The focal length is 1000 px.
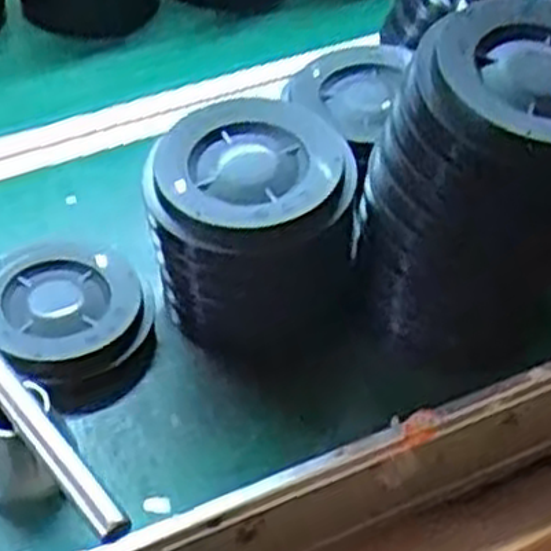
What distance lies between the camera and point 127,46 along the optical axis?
2.944 ft

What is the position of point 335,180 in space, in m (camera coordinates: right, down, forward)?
(0.034, -0.054, 0.589)

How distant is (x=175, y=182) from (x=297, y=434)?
0.168m

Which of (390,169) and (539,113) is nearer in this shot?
(539,113)

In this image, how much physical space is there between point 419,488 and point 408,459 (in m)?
0.107

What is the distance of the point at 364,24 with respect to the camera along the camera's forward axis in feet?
3.190

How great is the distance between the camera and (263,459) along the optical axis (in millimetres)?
591

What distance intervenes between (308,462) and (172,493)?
0.082m

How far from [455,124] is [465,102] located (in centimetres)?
2.2

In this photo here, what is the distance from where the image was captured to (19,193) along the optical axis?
2.406 ft

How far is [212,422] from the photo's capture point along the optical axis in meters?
0.611

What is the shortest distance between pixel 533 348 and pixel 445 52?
8.29 inches

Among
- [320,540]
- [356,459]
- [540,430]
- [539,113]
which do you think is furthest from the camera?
[540,430]

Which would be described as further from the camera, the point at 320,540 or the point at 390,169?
the point at 320,540

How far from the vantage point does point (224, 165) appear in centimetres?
60.2

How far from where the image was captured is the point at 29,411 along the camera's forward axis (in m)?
0.534

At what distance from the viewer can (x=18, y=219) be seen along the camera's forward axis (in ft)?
2.340

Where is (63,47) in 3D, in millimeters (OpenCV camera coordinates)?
(-185, -199, 877)

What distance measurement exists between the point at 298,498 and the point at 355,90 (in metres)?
0.302

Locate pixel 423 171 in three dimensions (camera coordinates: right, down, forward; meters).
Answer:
(0.084, -0.059, 0.589)

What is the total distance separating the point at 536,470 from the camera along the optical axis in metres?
0.843

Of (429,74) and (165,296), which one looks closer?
(429,74)

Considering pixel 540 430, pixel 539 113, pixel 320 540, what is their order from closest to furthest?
pixel 539 113 → pixel 320 540 → pixel 540 430
